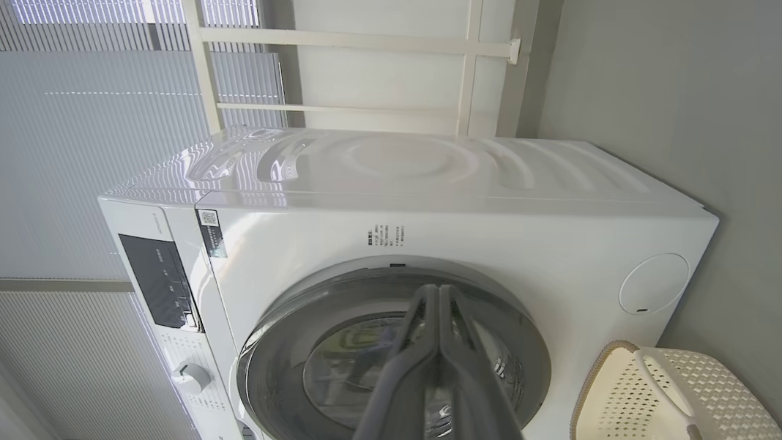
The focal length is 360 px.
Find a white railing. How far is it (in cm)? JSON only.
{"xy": [355, 41], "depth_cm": 100.5}
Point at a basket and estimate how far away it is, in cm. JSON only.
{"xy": [727, 414], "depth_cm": 37.7}
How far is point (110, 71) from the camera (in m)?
1.057
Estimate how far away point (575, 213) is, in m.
0.441
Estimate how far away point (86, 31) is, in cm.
100.3
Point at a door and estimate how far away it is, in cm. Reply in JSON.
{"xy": [281, 340], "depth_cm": 46.7}
